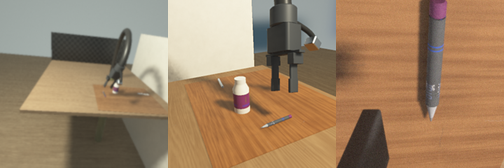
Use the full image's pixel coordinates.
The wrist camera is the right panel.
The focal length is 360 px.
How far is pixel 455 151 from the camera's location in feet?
0.917

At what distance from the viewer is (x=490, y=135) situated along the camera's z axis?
0.896ft

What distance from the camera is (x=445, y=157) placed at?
28.3 centimetres

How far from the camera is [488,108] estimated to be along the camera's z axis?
25.0 centimetres

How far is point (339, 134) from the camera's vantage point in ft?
0.806

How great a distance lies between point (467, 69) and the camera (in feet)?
0.729

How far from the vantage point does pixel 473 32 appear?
20.3 centimetres

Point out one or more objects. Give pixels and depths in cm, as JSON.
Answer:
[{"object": "pen", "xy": [435, 52], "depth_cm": 19.8}]
